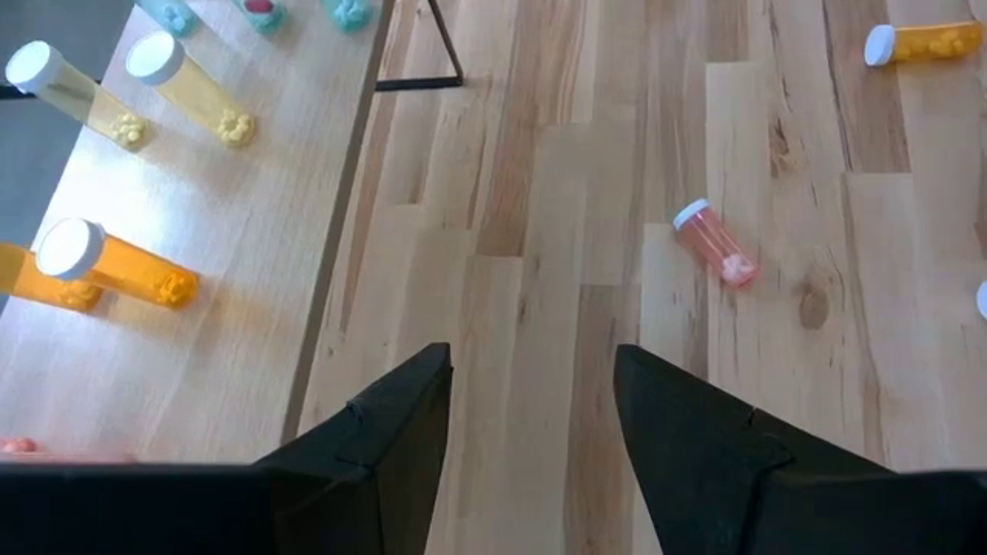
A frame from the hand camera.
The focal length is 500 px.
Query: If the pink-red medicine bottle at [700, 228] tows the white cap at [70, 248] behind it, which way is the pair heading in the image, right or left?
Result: Right.
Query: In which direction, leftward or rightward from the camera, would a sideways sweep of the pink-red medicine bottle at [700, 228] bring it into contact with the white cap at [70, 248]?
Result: Leftward.
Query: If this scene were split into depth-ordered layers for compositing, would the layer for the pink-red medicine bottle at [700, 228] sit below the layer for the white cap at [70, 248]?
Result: Yes.
